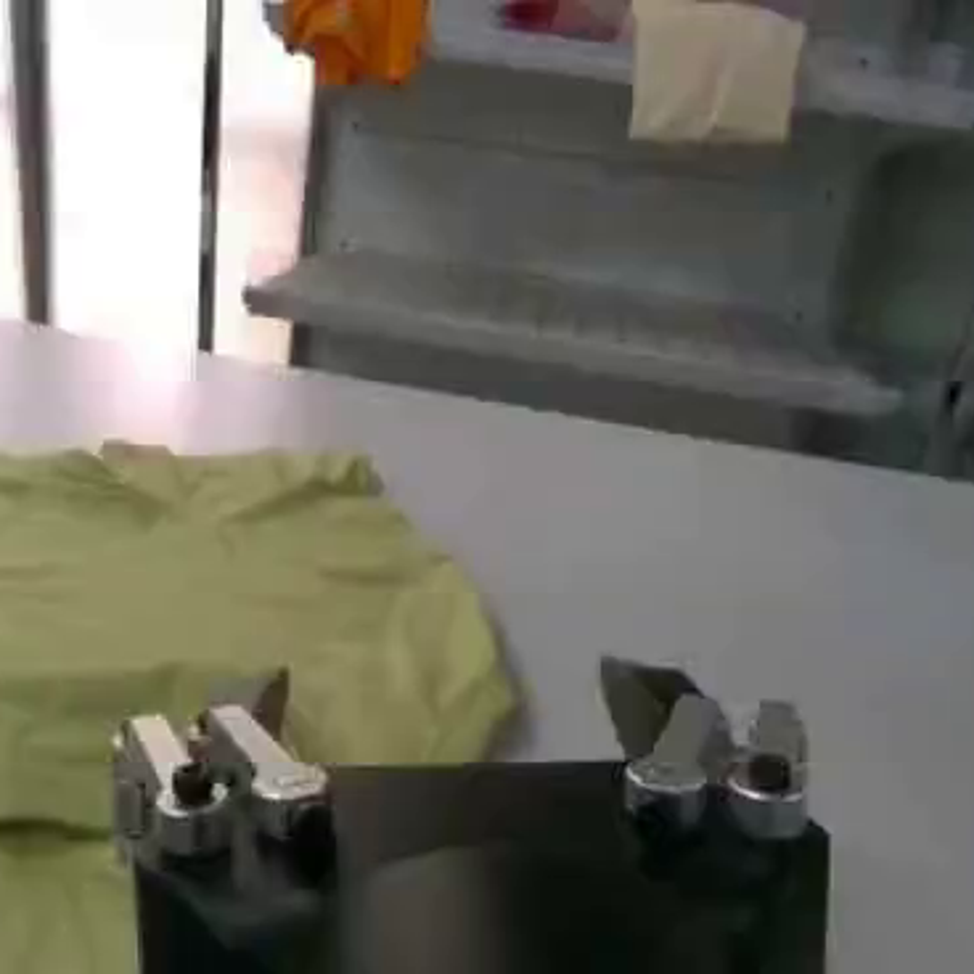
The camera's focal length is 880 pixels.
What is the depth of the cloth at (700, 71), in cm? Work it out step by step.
Physical span ≈ 18.7 cm
Edges: (637, 70), (796, 74)
Apparent span = √((796 - 637)² + (74 - 70)²) = 159 px
Depth = focal length × physical span / apparent span = 880 × 18.7 / 159 = 103.5 cm
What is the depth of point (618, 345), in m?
1.198
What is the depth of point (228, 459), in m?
0.506
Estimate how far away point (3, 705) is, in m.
0.285
